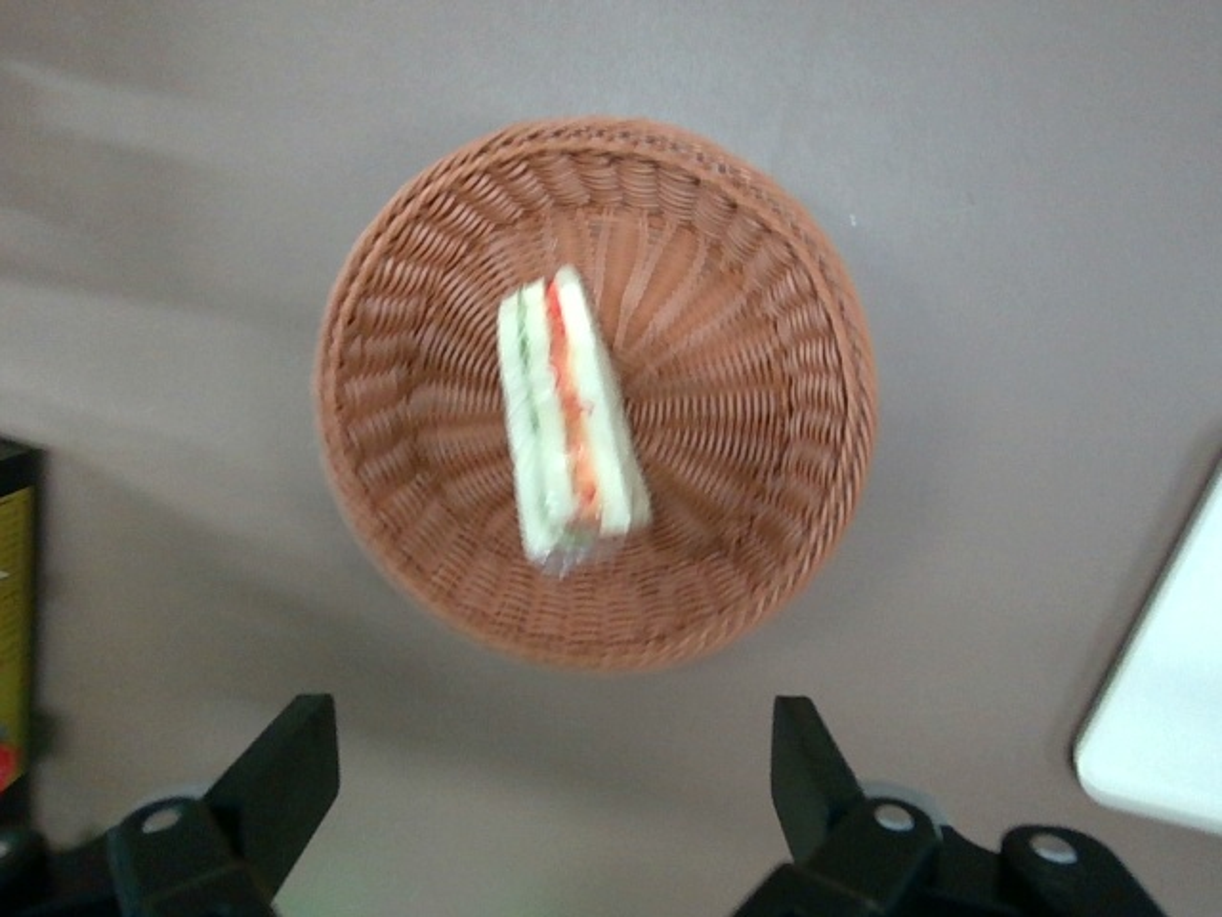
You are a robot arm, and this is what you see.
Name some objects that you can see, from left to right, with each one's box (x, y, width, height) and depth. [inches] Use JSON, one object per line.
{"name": "brown wicker basket", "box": [317, 118, 557, 553], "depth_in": 16.1}
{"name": "wrapped sandwich", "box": [498, 267, 153, 306], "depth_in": 13.3}
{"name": "white plastic tray", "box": [1075, 466, 147, 367], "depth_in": 18.6}

